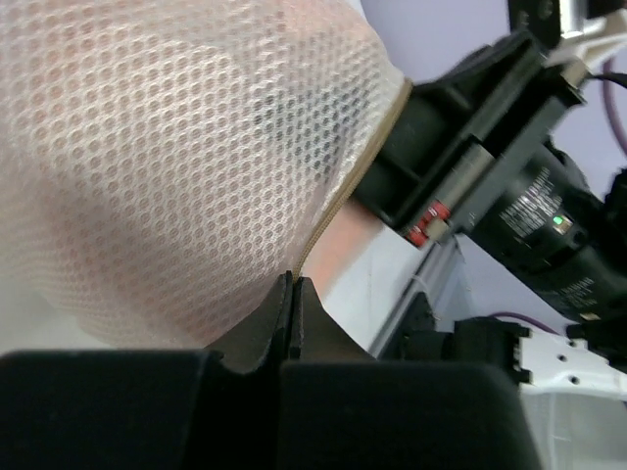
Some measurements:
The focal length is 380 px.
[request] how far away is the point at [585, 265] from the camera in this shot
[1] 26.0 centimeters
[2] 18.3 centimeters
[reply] 2
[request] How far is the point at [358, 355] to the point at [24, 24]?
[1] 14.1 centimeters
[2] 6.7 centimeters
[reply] 1
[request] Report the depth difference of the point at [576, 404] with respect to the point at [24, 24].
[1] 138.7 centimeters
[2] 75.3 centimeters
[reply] 2
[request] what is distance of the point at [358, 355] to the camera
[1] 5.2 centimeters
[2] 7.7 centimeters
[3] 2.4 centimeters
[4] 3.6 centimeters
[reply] 2
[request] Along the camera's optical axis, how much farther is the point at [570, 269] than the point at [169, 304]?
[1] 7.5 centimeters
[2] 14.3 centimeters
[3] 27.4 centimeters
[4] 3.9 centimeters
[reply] 4
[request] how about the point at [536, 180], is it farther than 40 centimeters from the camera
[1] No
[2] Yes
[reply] 1
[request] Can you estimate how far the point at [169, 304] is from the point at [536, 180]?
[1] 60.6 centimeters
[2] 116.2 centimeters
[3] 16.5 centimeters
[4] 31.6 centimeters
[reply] 3
